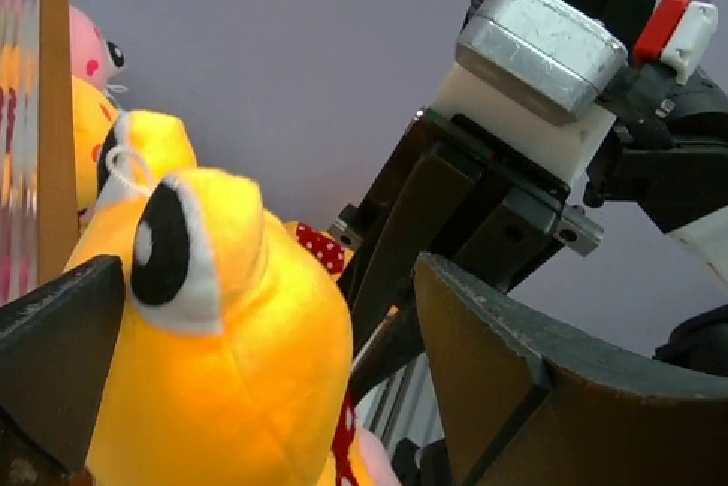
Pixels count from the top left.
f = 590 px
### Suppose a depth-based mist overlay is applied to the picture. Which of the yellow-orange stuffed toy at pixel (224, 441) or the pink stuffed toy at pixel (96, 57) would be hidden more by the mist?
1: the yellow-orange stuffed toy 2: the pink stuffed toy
2

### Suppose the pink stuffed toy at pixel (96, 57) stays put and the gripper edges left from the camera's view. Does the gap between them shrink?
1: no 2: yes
2

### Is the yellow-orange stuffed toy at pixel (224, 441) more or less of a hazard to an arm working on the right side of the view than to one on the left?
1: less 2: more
1

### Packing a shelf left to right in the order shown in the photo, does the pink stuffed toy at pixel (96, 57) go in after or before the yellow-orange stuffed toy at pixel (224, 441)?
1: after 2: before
2

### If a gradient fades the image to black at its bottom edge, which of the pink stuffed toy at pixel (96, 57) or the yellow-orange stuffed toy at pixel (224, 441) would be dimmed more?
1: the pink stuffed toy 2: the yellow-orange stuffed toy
2

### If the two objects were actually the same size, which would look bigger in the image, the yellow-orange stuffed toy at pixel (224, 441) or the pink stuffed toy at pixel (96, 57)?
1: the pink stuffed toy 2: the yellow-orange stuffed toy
2

